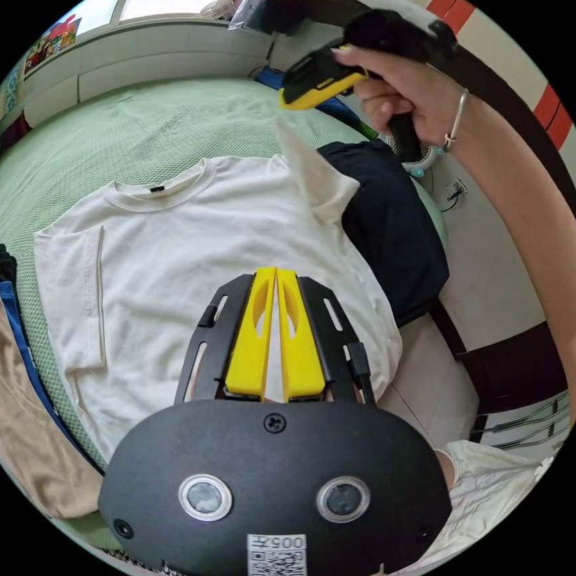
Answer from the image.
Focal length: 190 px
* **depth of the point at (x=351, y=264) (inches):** 12.7
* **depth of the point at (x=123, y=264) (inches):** 8.1
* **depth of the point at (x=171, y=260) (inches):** 9.2
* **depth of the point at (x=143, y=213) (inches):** 9.5
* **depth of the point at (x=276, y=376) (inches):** 9.0
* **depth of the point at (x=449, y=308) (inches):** 44.6
